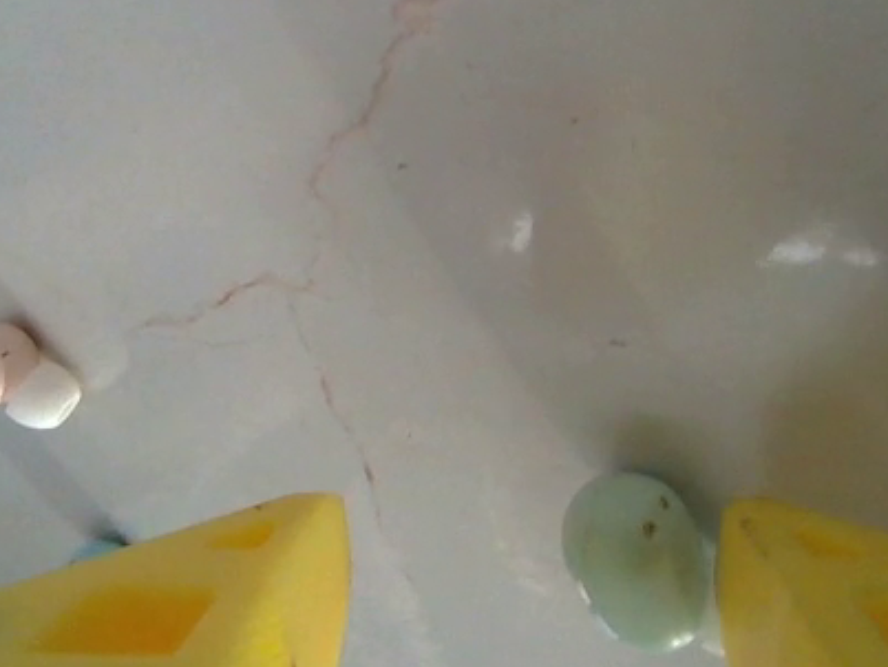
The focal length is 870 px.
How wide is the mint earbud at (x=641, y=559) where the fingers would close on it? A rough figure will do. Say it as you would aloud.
sixteen millimetres
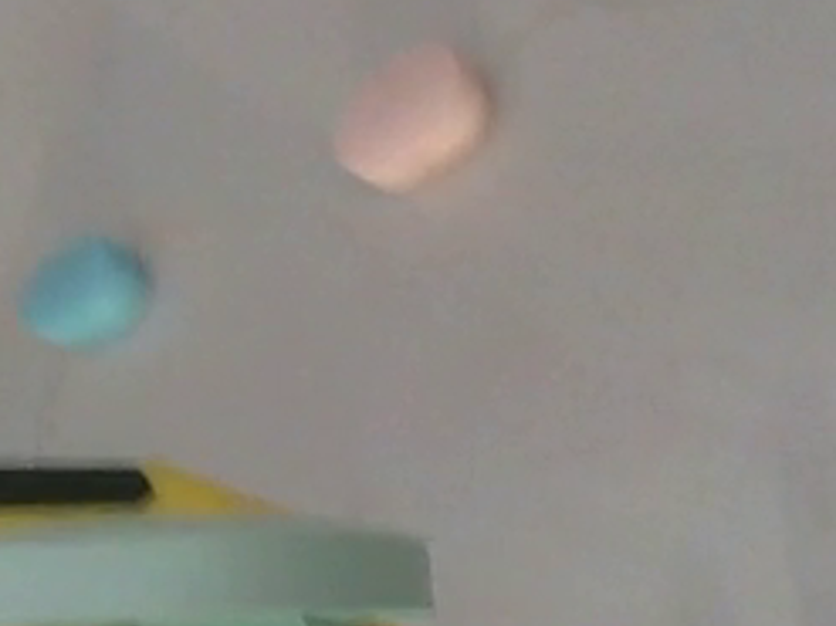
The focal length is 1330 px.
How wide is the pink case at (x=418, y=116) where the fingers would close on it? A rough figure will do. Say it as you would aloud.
fifty-seven millimetres
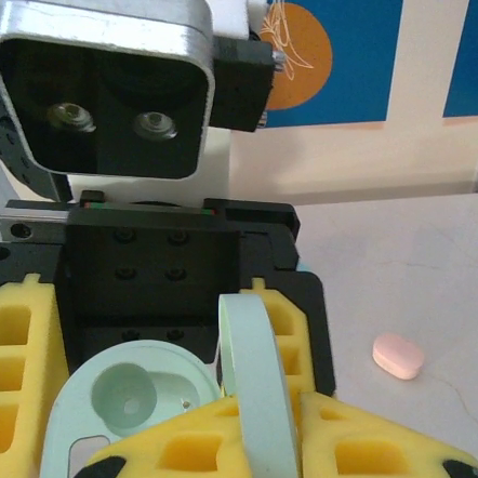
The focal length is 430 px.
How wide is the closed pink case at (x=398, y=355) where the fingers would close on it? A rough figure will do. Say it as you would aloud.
fifty-nine millimetres
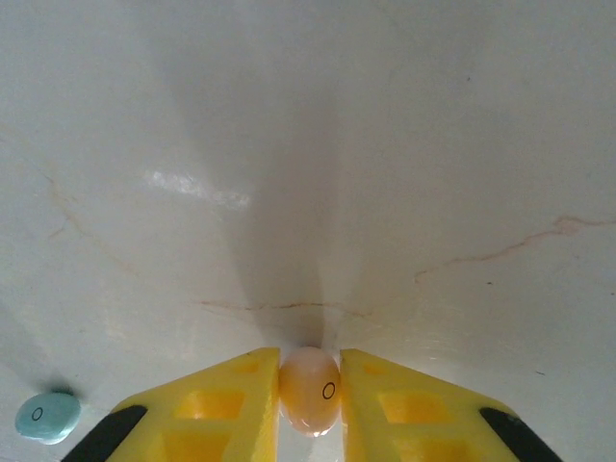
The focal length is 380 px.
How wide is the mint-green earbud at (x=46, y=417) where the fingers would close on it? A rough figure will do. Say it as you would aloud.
twenty millimetres
